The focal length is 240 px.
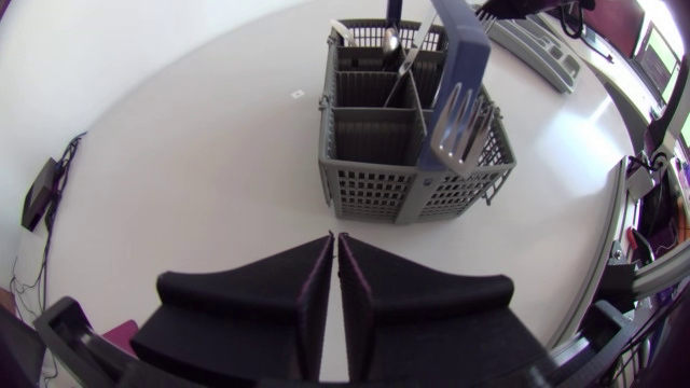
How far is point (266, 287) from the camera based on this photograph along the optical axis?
45mm

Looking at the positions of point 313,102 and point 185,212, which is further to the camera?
point 313,102

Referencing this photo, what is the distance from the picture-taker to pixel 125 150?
1.139ft

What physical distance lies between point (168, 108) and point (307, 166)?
1.088 feet

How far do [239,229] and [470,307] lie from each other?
266 millimetres

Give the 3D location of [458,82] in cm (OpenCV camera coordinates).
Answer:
(7.0, -5.3, 11.8)

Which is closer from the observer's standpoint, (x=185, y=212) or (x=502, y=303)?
(x=502, y=303)

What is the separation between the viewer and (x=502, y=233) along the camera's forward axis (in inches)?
9.27

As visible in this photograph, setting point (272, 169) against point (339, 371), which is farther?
point (272, 169)

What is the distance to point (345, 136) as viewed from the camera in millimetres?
238

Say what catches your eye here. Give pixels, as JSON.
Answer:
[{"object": "basket", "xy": [415, 140]}]

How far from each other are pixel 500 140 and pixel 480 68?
0.367 feet

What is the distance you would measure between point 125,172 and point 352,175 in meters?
0.409

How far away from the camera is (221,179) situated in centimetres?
29.7

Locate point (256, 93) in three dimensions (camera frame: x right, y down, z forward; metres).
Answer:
(-0.132, -0.138, 0.378)

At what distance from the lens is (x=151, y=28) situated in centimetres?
38.6

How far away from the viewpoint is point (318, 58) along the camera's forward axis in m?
0.415

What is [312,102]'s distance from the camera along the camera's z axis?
0.355 metres
